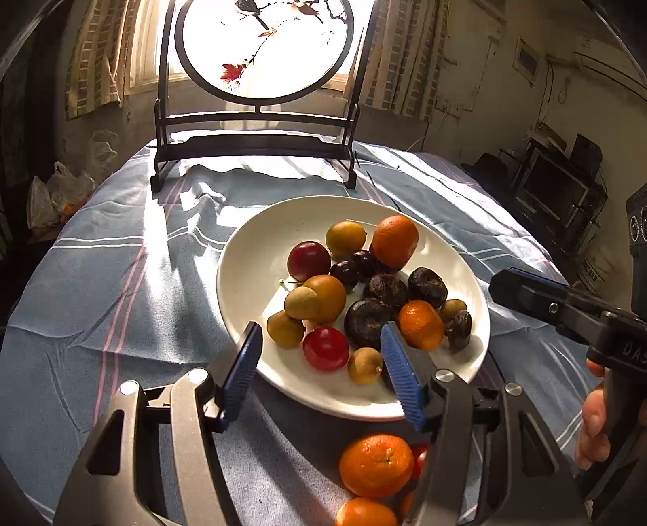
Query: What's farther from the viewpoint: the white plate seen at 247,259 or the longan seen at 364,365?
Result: The white plate.
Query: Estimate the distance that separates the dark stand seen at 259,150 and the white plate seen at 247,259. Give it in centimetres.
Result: 27.7 centimetres.
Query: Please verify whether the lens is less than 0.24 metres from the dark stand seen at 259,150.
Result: No.
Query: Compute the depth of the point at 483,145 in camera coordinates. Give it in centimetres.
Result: 115.6 centimetres.
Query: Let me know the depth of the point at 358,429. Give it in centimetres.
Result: 14.2 centimetres.
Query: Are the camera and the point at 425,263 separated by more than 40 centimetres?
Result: No.
